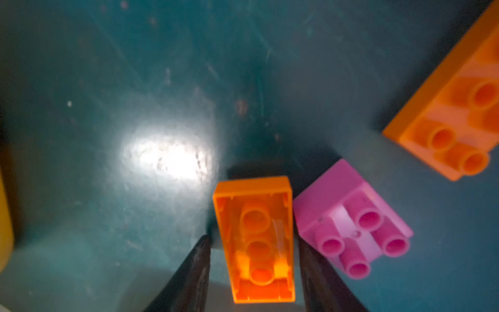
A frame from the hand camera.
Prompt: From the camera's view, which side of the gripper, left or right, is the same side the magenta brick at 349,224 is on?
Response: right

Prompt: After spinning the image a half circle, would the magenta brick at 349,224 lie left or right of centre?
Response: left

